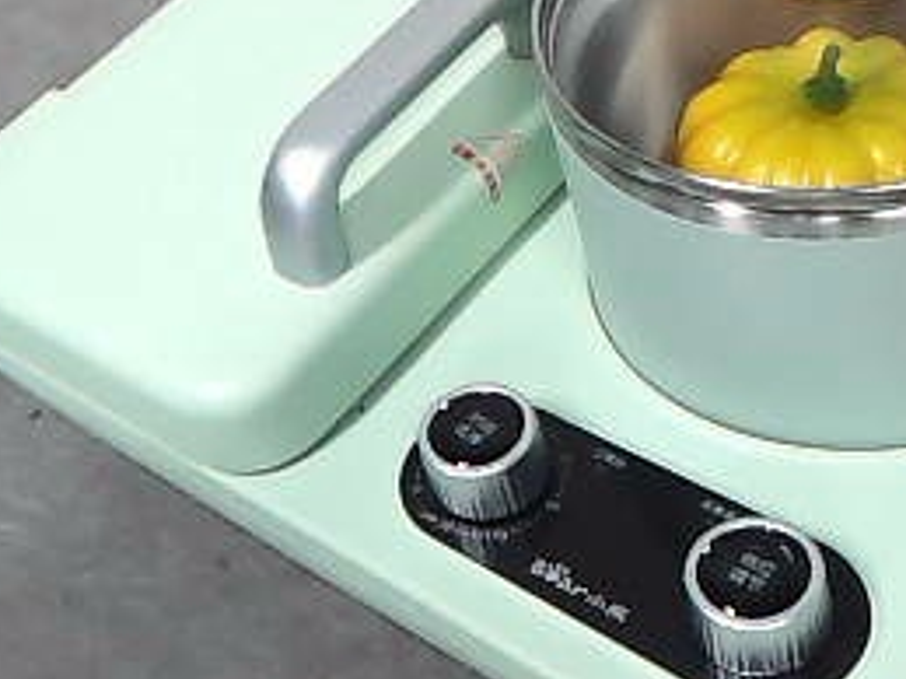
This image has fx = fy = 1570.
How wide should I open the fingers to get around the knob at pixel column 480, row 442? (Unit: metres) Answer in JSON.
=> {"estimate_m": 0.032}
